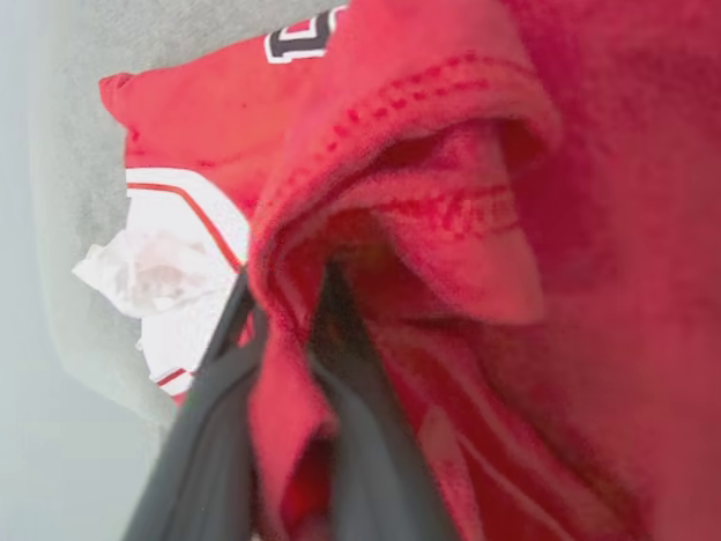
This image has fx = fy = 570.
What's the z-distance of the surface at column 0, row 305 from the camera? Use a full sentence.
Measured from the camera, the surface at column 0, row 305 is 84.8 cm away.
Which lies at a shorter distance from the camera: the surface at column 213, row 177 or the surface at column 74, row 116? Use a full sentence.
Between the surface at column 213, row 177 and the surface at column 74, row 116, the one more in the foreground is the surface at column 213, row 177.
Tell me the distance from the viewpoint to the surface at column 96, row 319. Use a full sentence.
Along the camera's viewing axis, the surface at column 96, row 319 is 43.6 cm out.
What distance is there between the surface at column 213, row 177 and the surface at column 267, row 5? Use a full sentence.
Taking depth into account, the surface at column 213, row 177 and the surface at column 267, row 5 are 7.9 cm apart.
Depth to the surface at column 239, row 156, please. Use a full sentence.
From where the picture was taken, the surface at column 239, row 156 is about 23.9 cm away.
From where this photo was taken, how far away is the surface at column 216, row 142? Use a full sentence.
The camera sees the surface at column 216, row 142 at a depth of 24.8 cm.
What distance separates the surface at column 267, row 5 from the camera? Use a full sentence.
The scene depth at the surface at column 267, row 5 is 22.7 cm.
